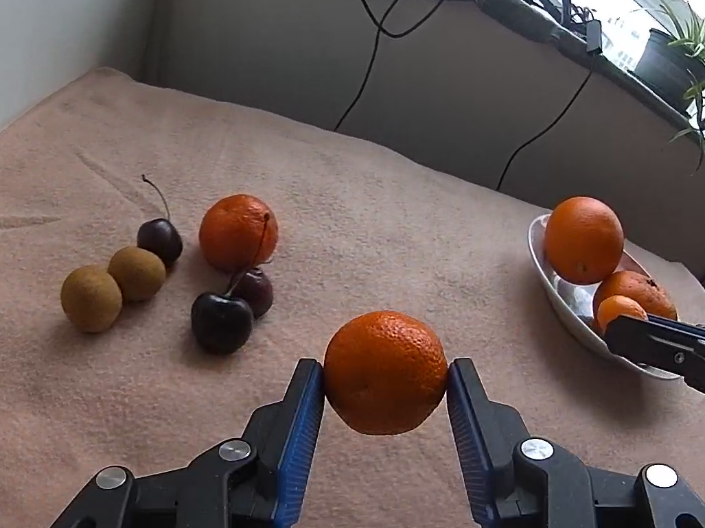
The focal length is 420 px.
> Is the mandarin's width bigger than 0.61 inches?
yes
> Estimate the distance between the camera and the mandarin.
4.1 inches
